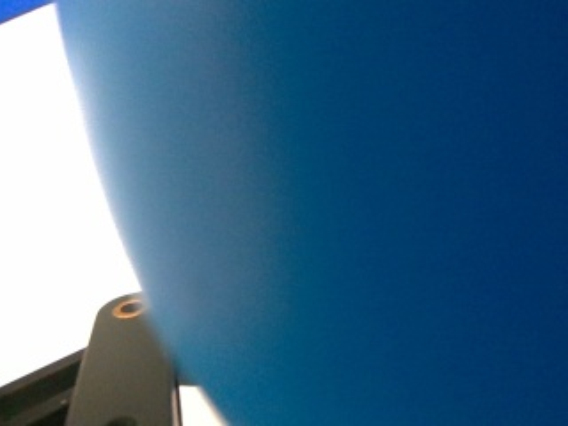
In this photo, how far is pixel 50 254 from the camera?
19.5cm

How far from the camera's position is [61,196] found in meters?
0.217

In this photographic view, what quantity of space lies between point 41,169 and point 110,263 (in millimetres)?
85

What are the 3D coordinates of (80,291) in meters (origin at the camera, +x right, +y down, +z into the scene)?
(-0.091, 0.036, 0.182)

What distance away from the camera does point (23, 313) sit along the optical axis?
17.8cm

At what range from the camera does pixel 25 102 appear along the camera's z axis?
0.269m

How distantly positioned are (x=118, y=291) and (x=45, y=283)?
3.6 centimetres

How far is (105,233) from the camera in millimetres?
199

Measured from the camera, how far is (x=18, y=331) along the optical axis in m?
0.174

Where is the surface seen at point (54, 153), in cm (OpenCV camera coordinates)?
(-13.4, -3.5, 23.8)

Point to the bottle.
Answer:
(439, 205)

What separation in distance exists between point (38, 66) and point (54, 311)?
0.203 m

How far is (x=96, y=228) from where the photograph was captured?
20.2 centimetres

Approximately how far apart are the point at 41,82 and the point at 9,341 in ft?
0.619

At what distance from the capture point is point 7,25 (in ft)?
1.086
